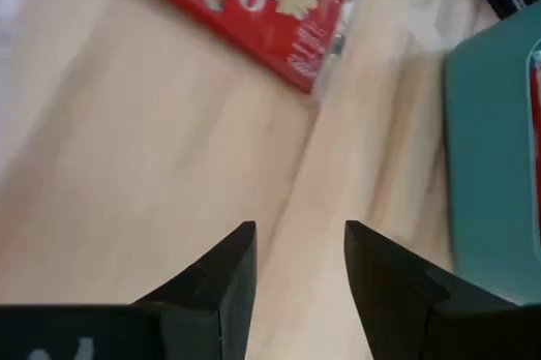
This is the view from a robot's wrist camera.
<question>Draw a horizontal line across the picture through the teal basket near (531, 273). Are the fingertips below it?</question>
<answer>no</answer>
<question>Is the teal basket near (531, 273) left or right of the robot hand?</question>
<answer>right</answer>
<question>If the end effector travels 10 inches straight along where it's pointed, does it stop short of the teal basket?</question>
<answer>no</answer>
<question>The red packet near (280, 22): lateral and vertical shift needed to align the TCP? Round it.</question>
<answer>left: 0 inches; up: 3 inches</answer>
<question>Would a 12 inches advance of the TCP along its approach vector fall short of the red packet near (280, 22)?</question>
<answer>no</answer>
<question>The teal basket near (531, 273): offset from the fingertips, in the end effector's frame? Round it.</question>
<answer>right: 7 inches; down: 4 inches; forward: 4 inches</answer>
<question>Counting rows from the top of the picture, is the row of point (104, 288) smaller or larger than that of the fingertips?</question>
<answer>larger</answer>
